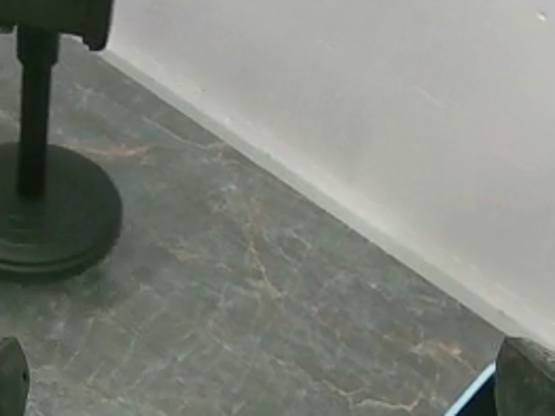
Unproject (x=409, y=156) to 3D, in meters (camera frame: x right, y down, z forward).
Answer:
(0.098, -0.038, 0.616)

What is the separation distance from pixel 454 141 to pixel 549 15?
11.2cm

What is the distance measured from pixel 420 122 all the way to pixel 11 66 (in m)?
0.335

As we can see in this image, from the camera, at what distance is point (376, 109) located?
0.617 metres

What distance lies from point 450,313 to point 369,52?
0.195 metres

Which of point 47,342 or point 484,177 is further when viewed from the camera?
point 484,177

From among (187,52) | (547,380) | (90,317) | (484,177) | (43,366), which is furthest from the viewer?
(187,52)

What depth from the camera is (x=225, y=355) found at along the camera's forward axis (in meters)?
0.514

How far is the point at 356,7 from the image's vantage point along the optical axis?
23.33 inches

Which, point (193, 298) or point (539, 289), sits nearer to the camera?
point (193, 298)

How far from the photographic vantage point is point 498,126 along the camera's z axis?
0.564 meters

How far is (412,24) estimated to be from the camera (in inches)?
22.51

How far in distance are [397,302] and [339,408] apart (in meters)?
0.107

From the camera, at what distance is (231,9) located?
0.660m

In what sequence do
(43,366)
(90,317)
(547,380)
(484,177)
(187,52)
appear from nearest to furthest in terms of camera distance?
1. (547,380)
2. (43,366)
3. (90,317)
4. (484,177)
5. (187,52)

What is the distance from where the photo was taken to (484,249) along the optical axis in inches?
24.06

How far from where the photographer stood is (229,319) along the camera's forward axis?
1.757ft

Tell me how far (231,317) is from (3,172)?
17.0 centimetres

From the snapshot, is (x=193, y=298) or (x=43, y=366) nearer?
(x=43, y=366)

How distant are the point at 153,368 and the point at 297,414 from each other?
0.299 feet

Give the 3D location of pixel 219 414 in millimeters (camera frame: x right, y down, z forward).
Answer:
(-34, 121, 481)

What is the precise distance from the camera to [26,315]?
50.2cm

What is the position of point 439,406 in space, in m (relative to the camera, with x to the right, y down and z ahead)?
(0.103, 0.126, 0.522)
